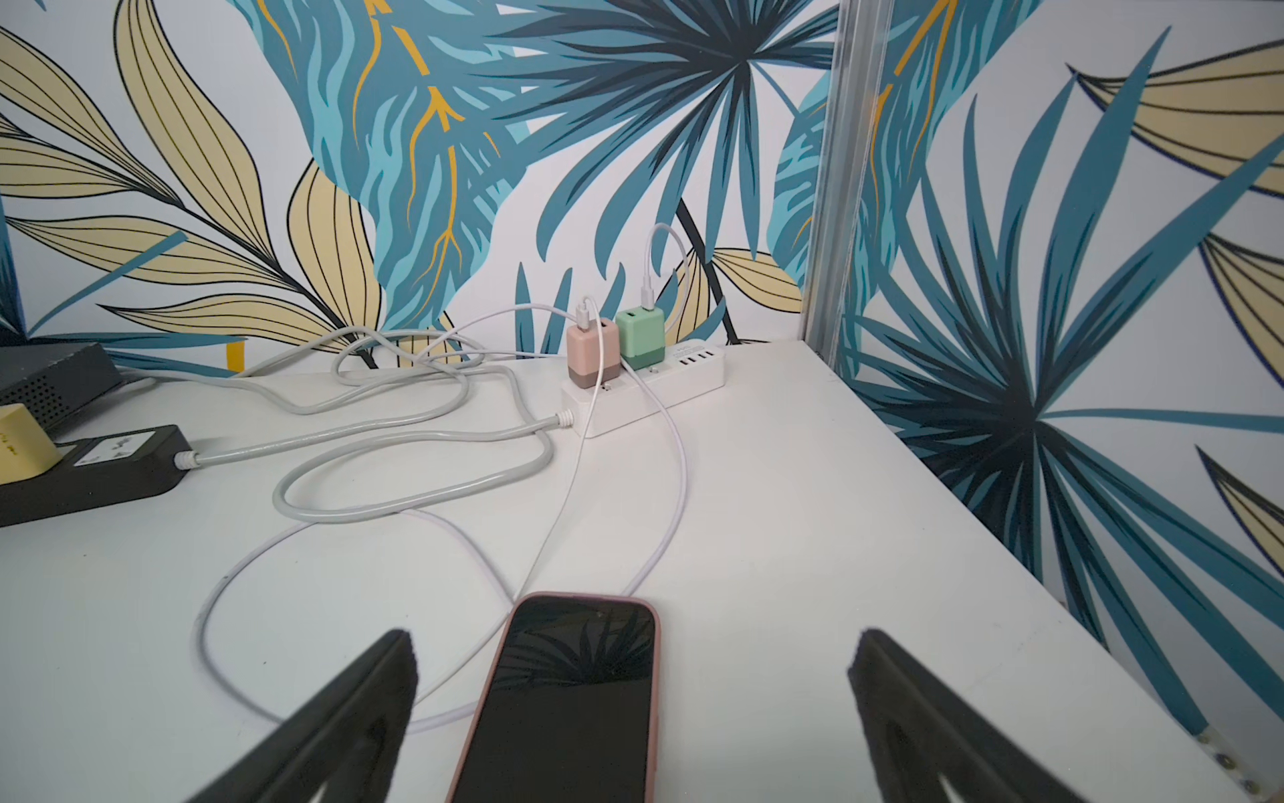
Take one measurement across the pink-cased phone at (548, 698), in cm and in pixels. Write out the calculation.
True span ≈ 7.6 cm
Opposite edges: (483, 697), (656, 702)
Apparent span = √((656 - 483)² + (702 - 697)²) = 173 px
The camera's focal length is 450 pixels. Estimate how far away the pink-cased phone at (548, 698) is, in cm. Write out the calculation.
Depth = focal length × true span / apparent span = 450 × 7.6 / 173 = 19.8 cm
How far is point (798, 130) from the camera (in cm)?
47.1
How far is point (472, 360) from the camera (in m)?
0.51
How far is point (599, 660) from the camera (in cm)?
21.0
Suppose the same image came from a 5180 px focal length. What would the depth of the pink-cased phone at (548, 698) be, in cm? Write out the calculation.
Depth = focal length × true span / apparent span = 5180 × 7.6 / 173 = 227.6 cm
